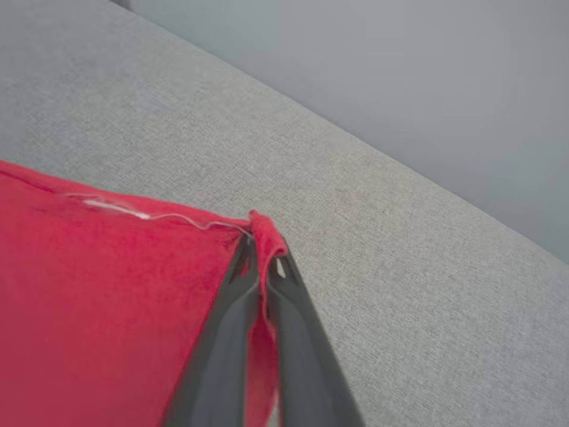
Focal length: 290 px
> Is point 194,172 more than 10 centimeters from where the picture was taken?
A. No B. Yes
B
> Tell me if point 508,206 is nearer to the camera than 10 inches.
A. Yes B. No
B
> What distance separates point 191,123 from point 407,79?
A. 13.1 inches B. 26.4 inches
A
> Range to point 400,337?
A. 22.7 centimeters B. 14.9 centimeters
A
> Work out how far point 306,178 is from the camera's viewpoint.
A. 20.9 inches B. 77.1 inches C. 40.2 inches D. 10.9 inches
D
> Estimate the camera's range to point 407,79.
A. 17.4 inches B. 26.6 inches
A
